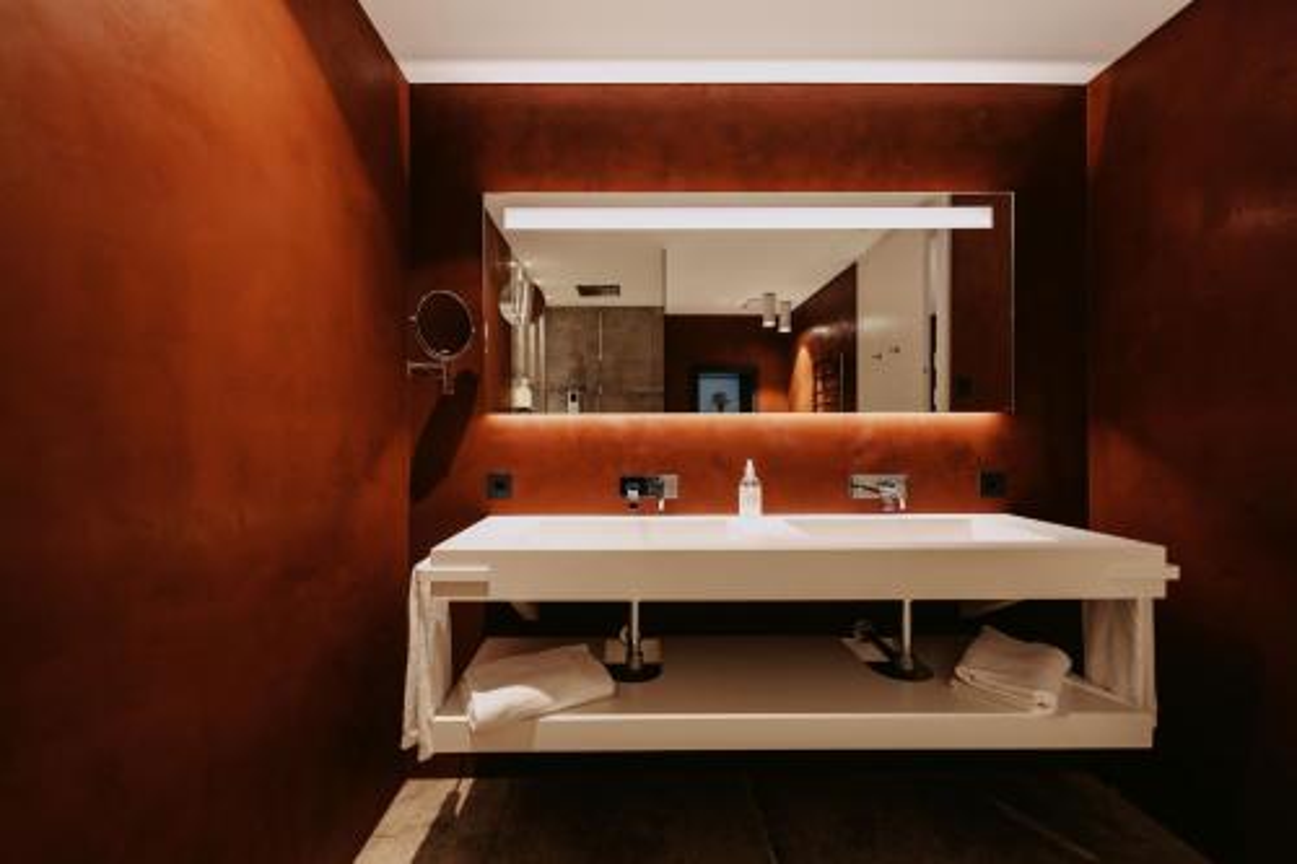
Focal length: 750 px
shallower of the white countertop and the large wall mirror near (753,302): the white countertop
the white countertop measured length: 1.68 metres
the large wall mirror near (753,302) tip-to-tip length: 1.65 metres
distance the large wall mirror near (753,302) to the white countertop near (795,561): 0.99 metres
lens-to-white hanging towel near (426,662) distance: 1.72 metres
